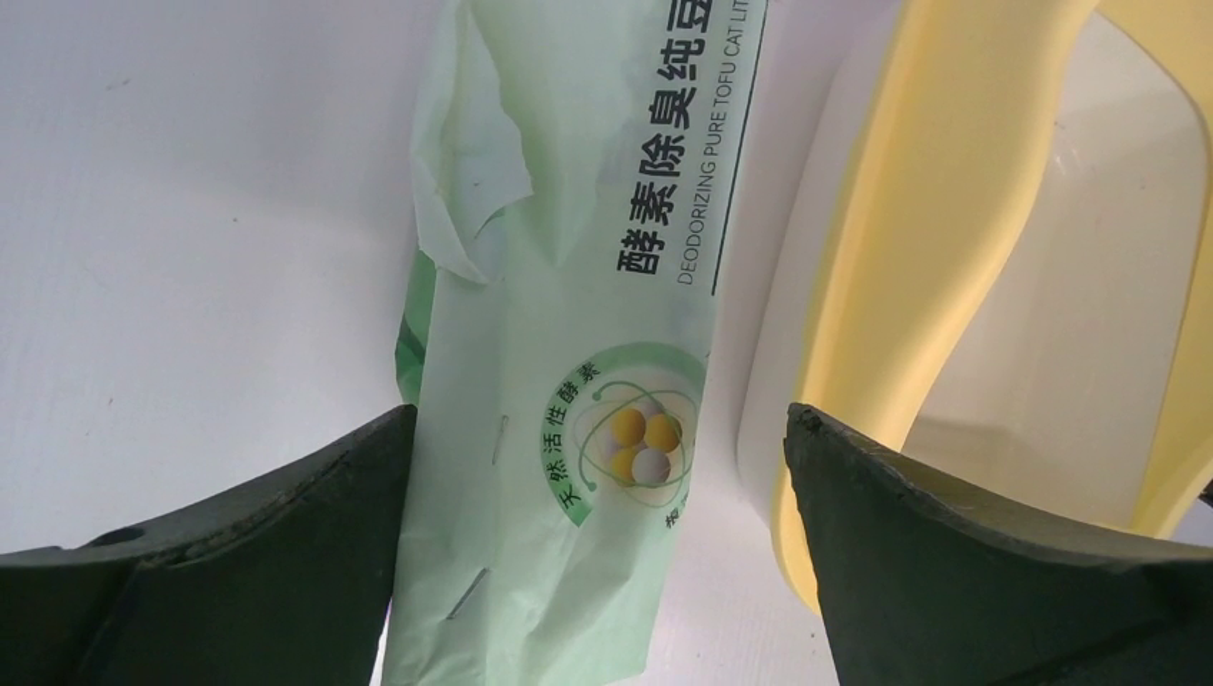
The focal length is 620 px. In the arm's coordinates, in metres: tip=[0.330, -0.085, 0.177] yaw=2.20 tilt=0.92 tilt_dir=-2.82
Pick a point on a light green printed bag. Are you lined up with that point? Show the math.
Light green printed bag: pixel (578, 125)
Going straight down, the gripper lands at: (603, 418)
Gap right in the image ≈ -0.013 m
Gap up in the image ≈ 0.064 m
Image right, in the arm's axes = (cos(yaw), sin(yaw)) = (cos(2.20), sin(2.20)) = (-0.589, 0.808)
Image up, in the arm's axes = (-sin(yaw), cos(yaw)) = (-0.808, -0.589)
Move = gap right · image right + gap up · image up = -0.013 · (-0.589, 0.808) + 0.064 · (-0.808, -0.589) = (-0.044, -0.048) m
New position = tip + move = (0.330, -0.085) + (-0.044, -0.048) = (0.286, -0.133) m
Length of the move = √((-0.044)² + (-0.048)²) = 0.065 m
Lined up (within 0.02 m)? 0.065 ≥ 0.02, so no
